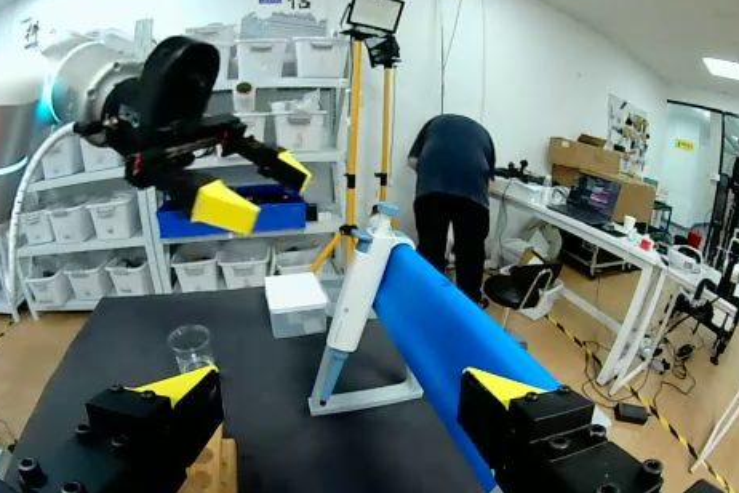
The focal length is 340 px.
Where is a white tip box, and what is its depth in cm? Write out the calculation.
Position in the image: (295, 304)
Endpoints: (267, 307), (327, 302)
Span in the image = √((327 - 267)² + (307 - 302)²) = 60 px
Actual span ≈ 10.7 cm
Depth = focal length · actual span / span in the image = 340 · 10.7 / 60 = 60.6 cm
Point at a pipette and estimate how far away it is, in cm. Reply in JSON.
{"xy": [351, 311], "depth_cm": 30.3}
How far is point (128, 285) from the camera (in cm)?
181.4
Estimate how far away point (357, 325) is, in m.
0.31
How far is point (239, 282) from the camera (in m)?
1.97
